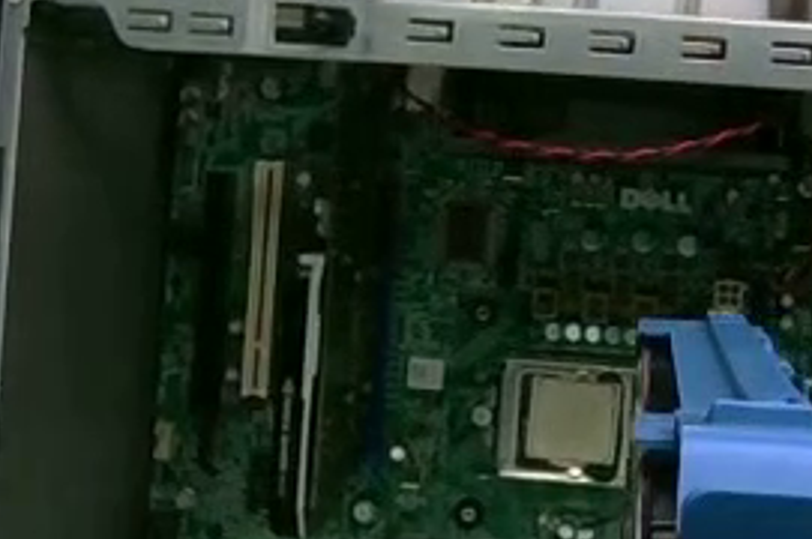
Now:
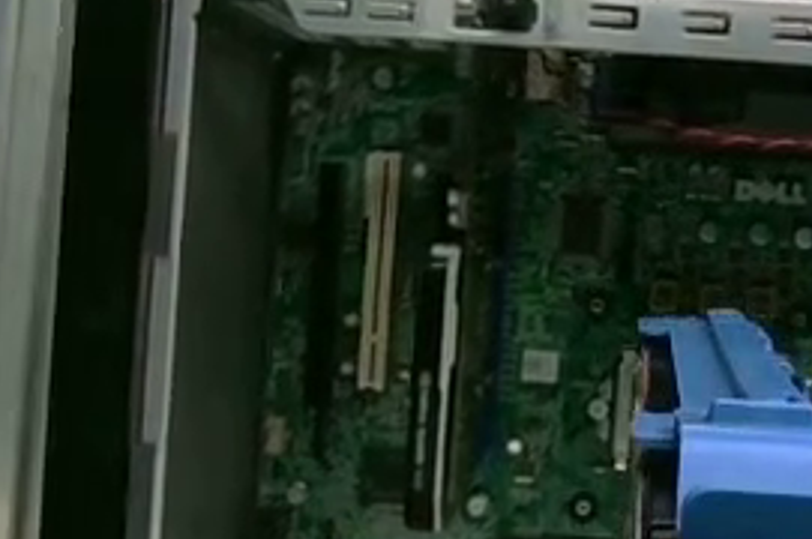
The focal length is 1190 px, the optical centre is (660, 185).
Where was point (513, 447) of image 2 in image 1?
[397, 454]
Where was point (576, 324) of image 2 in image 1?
[461, 332]
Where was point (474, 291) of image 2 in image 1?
[341, 300]
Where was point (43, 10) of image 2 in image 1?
out of view
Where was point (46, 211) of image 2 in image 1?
out of view
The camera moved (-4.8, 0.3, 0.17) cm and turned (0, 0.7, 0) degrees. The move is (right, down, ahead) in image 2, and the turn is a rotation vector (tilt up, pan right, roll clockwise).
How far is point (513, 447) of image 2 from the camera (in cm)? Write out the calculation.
Same point in image 1: (397, 454)
Lens distortion: small
With the camera's turn undone = (397, 454) rotated by (0, -0.7, 0) degrees = (382, 455)
Shift in x = 382 - 513 = -131 px
Pixels from centre = 382 - 660 = -278 px
Depth = (focal length × move right - pixels from centre × move ahead) / shift = (1190 × (-4.8) - (-278) × 0.17) / (-131) = (-5712 - (-47.26)) / (-131) = -5664.74 / (-131) = 43.2 cm
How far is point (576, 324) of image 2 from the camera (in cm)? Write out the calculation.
Same point in image 1: (461, 332)
Lens distortion: small
With the camera's turn undone = (461, 332) rotated by (0, -0.7, 0) degrees = (446, 332)
Shift in x = 446 - 576 = -130 px
Pixels from centre = 446 - 660 = -214 px
Depth = (focal length × move right - pixels from centre × move ahead) / shift = (1190 × (-4.8) - (-214) × 0.17) / (-130) = (-5712 - (-36.38)) / (-130) = -5675.62 / (-130) = 43.7 cm
